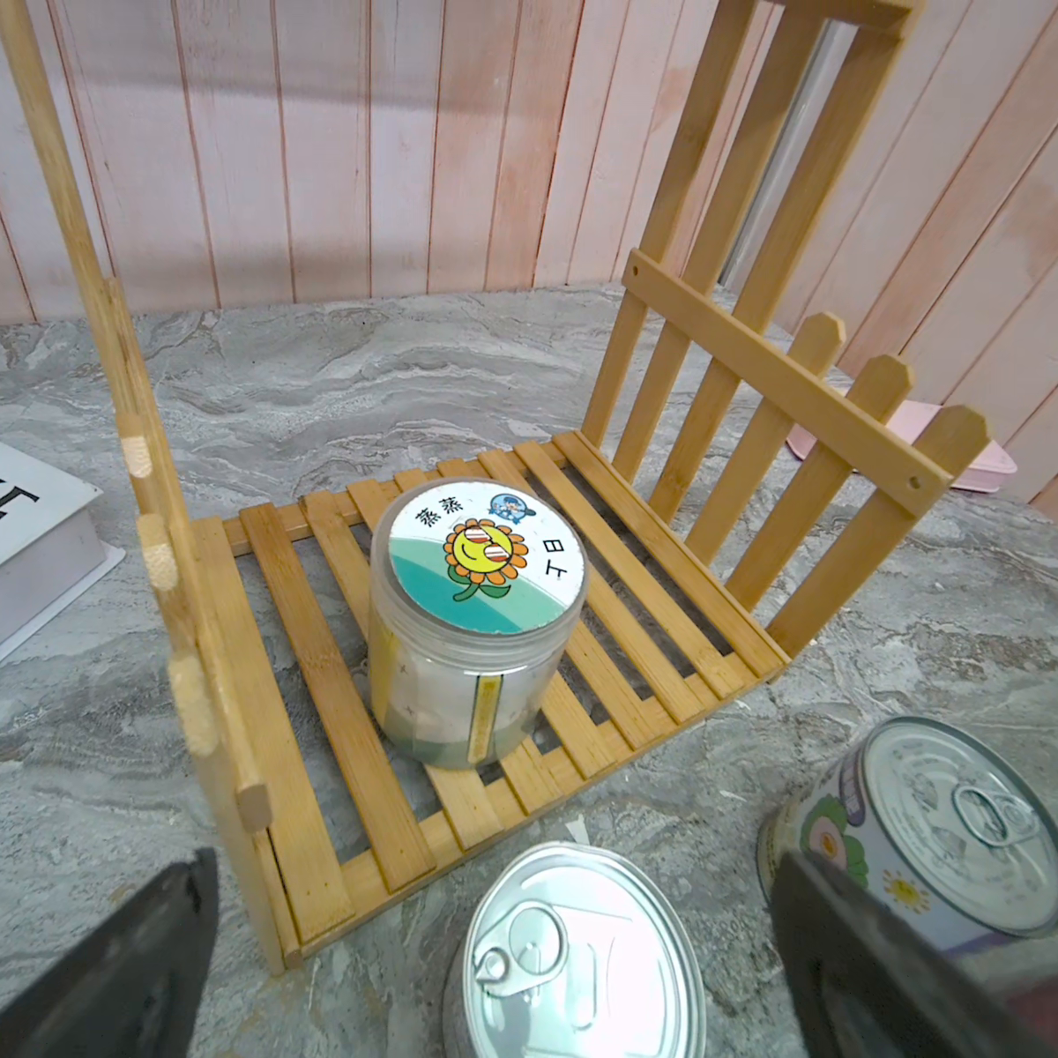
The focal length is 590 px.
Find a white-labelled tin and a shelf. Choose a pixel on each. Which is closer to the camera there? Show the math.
White-labelled tin: at (579, 954), depth ≈ 18.2 cm
Shelf: at (778, 407), depth ≈ 29.3 cm
Compare the depths: 18.2 < 29.3
Answer: white-labelled tin
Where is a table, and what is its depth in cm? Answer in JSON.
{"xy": [991, 640], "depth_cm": 39.6}
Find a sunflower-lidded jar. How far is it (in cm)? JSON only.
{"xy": [473, 622], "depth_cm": 19.6}
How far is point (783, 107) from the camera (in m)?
0.261
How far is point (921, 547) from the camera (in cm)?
45.1
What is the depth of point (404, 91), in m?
0.502
